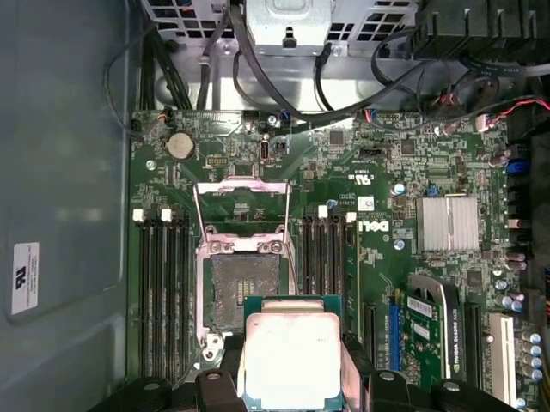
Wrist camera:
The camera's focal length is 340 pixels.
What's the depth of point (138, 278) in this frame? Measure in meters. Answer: 0.259 m
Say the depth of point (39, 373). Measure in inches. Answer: 6.3 in
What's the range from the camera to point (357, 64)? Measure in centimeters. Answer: 29.1 cm
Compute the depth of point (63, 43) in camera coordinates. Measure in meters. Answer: 0.171 m
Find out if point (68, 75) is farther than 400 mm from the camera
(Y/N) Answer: N
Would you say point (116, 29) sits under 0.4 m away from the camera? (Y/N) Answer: Y
